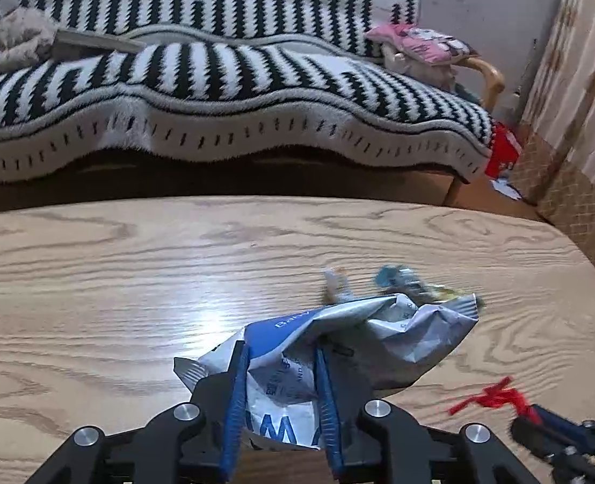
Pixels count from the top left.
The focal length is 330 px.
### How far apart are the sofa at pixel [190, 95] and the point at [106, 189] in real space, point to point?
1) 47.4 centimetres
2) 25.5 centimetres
2

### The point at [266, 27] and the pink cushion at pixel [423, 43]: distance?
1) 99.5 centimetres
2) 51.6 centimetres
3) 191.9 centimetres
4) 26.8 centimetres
2

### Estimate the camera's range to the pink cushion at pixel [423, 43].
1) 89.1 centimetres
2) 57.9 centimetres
1

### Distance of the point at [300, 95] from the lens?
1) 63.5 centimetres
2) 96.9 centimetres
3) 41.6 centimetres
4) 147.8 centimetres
1

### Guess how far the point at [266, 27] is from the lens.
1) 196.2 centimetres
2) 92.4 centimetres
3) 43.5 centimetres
2

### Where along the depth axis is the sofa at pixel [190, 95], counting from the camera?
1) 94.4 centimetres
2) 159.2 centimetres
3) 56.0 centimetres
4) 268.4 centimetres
3

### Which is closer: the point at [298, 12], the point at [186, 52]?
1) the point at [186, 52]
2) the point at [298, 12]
1

